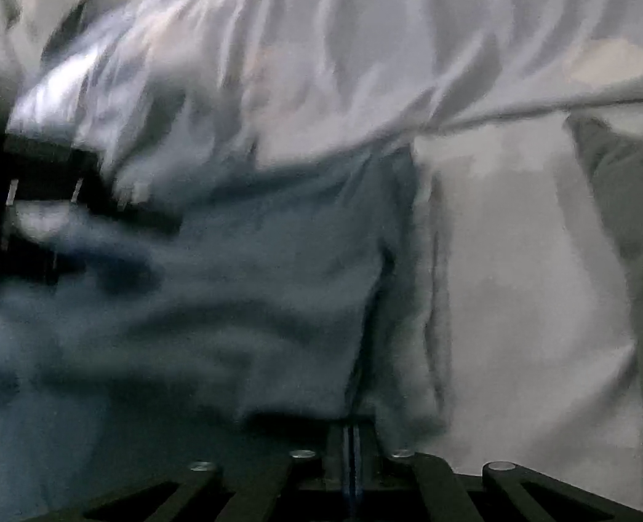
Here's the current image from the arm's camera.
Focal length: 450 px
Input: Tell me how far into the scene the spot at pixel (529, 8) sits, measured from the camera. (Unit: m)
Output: 0.441 m
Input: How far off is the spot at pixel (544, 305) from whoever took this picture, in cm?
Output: 19.8 cm
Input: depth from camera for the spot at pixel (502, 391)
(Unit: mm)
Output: 171 mm
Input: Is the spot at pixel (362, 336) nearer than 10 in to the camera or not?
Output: Yes
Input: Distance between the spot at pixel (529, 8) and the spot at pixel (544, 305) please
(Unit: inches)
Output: 16.7 in
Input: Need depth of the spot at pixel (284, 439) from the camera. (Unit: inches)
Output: 7.0 in
